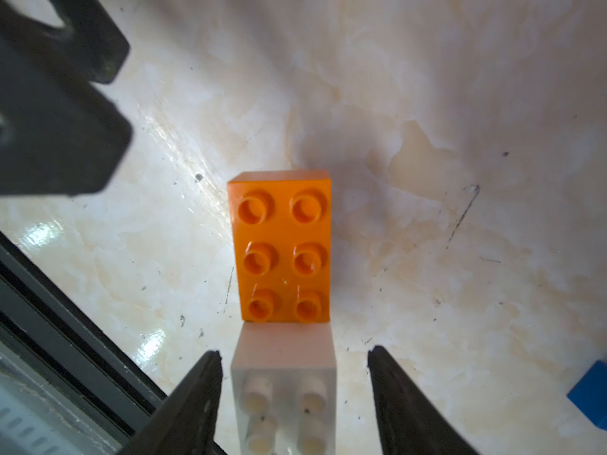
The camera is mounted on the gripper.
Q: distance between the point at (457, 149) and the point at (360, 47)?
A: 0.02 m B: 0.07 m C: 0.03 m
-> B
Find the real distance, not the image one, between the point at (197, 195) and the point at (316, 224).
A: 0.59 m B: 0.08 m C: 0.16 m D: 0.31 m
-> B
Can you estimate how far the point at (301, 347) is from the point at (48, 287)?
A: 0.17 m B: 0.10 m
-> A
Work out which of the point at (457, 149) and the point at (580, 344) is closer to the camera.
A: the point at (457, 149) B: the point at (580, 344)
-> A
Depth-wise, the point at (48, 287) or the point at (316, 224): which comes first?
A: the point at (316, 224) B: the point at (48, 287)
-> A
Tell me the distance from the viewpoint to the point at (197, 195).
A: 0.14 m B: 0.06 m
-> A
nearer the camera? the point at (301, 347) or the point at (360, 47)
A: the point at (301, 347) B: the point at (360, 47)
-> A
